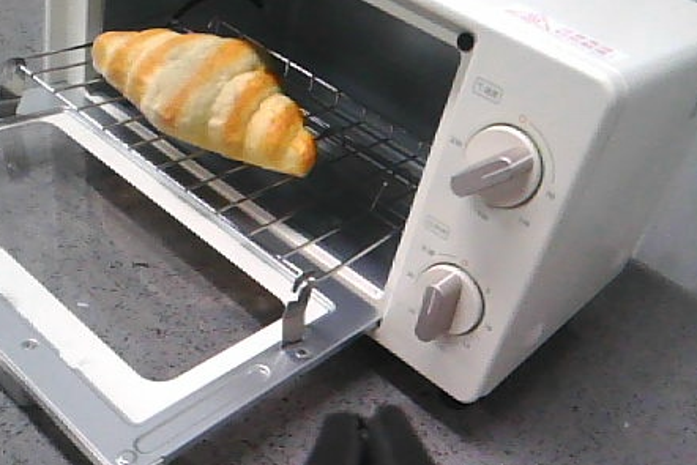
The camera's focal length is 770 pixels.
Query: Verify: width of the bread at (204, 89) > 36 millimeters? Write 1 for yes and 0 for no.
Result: 1
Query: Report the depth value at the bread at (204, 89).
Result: around 16.1 inches
